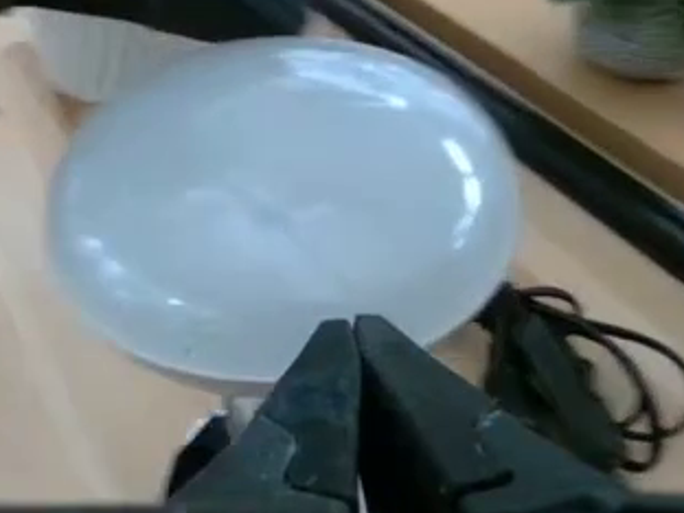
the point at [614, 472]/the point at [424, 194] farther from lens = point at [614, 472]
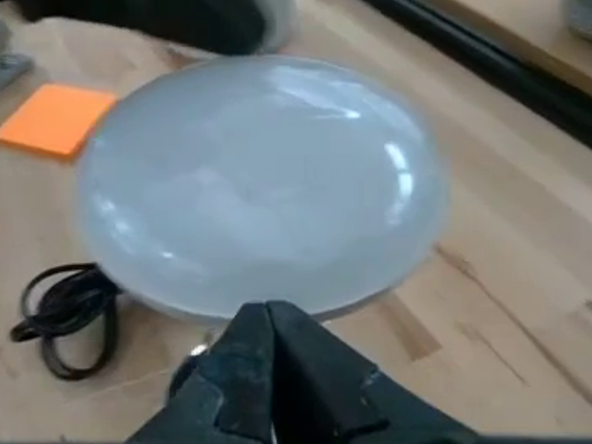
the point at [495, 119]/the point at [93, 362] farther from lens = point at [495, 119]
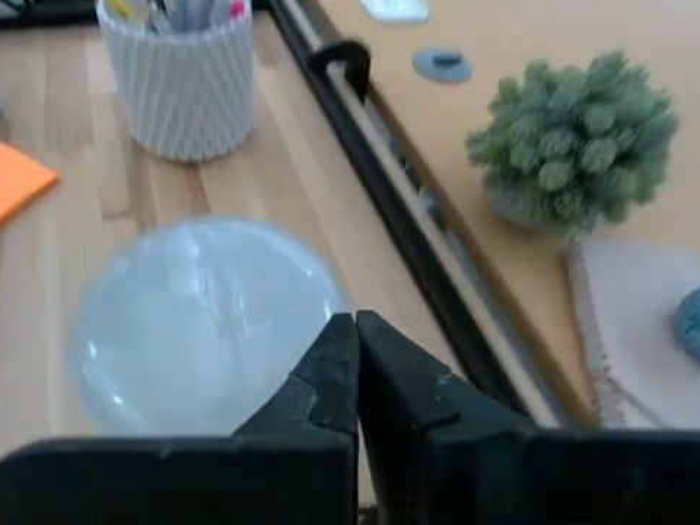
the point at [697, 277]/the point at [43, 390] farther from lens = point at [697, 277]
